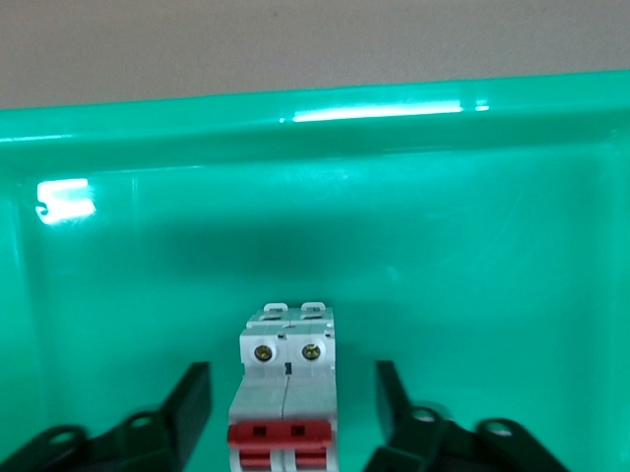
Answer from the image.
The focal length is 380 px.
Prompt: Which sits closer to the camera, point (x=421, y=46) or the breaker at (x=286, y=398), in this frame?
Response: The breaker at (x=286, y=398) is nearer the lens.

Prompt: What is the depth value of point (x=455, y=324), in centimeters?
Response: About 17.9 cm.

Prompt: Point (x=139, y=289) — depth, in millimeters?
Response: 180 mm from the camera.

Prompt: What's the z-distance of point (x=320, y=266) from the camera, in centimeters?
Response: It's roughly 17.7 cm from the lens.

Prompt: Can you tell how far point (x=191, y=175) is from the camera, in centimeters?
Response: Roughly 17.4 cm from the viewpoint.

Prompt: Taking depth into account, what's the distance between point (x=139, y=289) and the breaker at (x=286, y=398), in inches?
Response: 3.7 in or so.

